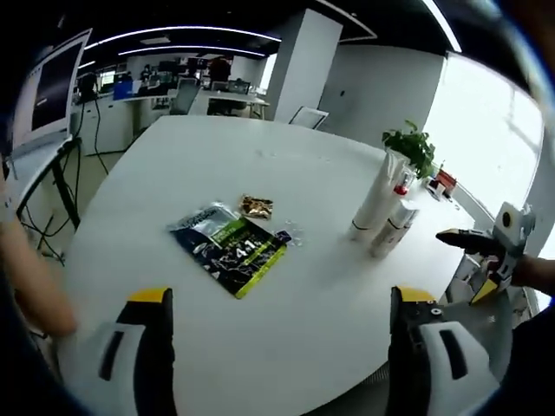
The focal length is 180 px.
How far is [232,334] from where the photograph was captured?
0.532 ft

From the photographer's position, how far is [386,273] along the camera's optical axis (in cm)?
29.0

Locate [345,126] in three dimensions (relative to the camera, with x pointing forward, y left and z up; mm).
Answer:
(3012, -1198, 1510)

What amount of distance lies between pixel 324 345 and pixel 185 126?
86.8cm

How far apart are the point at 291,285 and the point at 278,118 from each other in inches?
114.38

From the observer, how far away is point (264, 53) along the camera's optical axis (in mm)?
4452

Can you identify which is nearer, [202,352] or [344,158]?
[202,352]

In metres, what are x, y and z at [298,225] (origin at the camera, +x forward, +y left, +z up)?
(0.340, -0.033, -0.034)

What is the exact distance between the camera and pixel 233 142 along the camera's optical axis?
61.2 centimetres

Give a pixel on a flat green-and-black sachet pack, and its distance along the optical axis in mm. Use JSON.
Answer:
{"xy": [230, 251], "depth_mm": 251}

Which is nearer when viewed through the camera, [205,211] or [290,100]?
[205,211]

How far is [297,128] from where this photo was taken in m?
1.074

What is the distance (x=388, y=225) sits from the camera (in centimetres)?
27.9

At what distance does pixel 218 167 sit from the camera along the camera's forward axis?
44.1cm

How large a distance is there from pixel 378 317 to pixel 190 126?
0.900 m

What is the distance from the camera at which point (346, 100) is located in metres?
2.884

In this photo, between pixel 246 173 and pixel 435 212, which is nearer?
pixel 246 173

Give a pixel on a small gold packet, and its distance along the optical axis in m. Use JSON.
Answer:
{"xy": [257, 206], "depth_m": 0.352}

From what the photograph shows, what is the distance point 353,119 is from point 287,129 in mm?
2529
